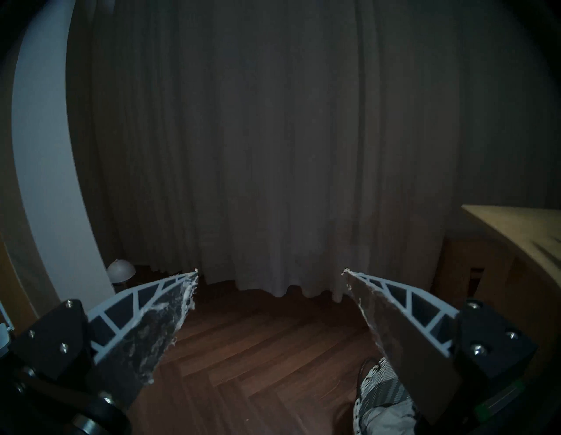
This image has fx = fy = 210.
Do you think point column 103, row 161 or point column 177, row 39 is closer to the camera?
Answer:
Point column 177, row 39
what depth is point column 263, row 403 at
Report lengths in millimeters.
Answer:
Approximately 721 mm
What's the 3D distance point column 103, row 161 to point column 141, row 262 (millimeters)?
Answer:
Approximately 843 mm
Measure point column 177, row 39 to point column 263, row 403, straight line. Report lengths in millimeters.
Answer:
Approximately 1816 mm
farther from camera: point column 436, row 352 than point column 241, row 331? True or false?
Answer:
False
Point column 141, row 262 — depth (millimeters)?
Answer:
Approximately 1655 mm
